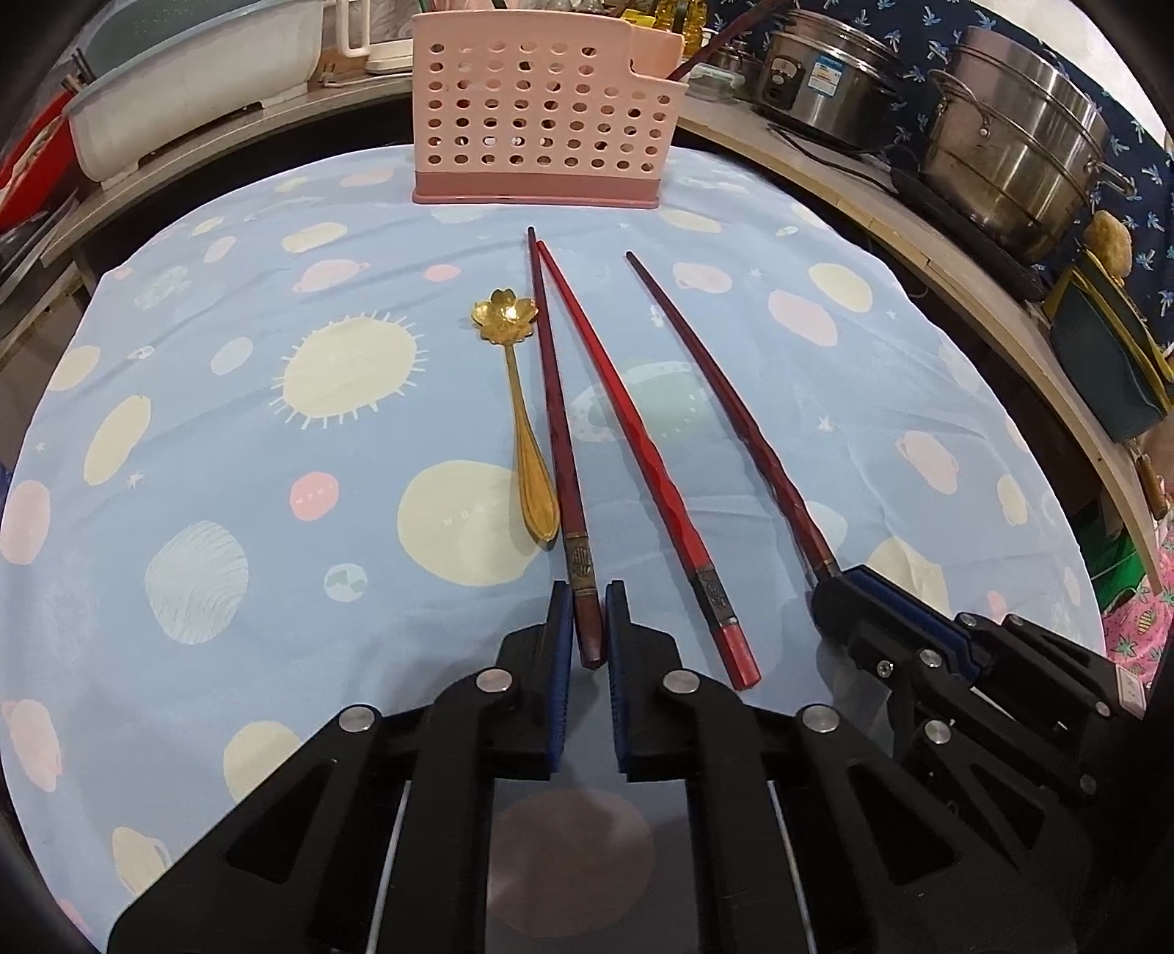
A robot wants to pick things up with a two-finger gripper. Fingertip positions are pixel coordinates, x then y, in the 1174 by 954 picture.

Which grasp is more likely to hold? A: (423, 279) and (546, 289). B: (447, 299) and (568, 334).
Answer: B

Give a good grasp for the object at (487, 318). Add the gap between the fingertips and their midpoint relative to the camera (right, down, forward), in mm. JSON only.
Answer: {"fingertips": [[435, 296], [580, 341]], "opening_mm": 74, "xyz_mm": [-37, -71, 188]}

